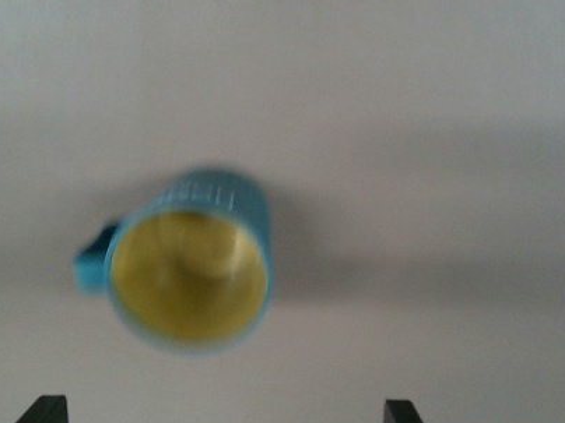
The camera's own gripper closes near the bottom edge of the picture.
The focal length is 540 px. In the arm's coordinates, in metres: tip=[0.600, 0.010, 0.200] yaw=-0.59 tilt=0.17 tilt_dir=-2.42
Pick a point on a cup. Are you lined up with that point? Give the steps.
Cup: pixel (183, 267)
Spot straight below the gripper: (259, 221)
Offset right in the picture ≈ -0.051 m
Offset up in the picture ≈ -0.030 m
Picture right, in the arm's axes = (cos(yaw), sin(yaw)) = (cos(-0.59), sin(-0.59)) = (0.831, -0.556)
Picture up, in the arm's axes = (-sin(yaw), cos(yaw)) = (0.556, 0.831)
Move = offset right · picture right + offset up · picture up = -0.051 · (0.831, -0.556) + (-0.030) · (0.556, 0.831) = (-0.059, 0.003) m
New position = tip + move = (0.600, 0.010) + (-0.059, 0.003) = (0.541, 0.013) m
Distance to move = √((-0.059)² + 0.003²) = 0.059 m
Lined up (within 0.02 m)? 0.059 ≥ 0.02, so no
